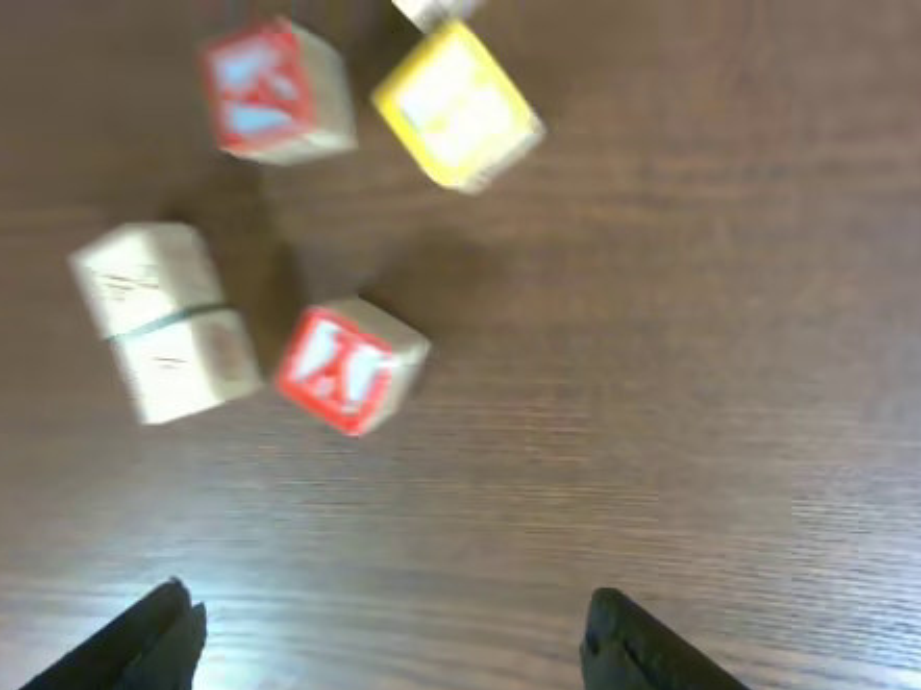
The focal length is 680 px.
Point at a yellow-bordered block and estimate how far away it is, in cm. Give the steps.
Pixel: (449, 101)
Edge pixels: (409, 148), (504, 73)
Span in pixels = sqrt((504 - 409)**2 + (148 - 73)**2) = 121 px
True span ~ 3.0 cm
Depth = focal length * true span / span in pixels = 680 * 3.0 / 121 = 16.9 cm
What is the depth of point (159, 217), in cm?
24.8
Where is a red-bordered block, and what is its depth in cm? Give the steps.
Pixel: (334, 376)
Edge pixels: (292, 342), (382, 399)
Span in pixels = sqrt((382 - 292)**2 + (399 - 342)**2) = 107 px
True span ~ 3.2 cm
Depth = focal length * true span / span in pixels = 680 * 3.2 / 107 = 20.3 cm
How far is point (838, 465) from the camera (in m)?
0.188
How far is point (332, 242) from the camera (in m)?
0.227
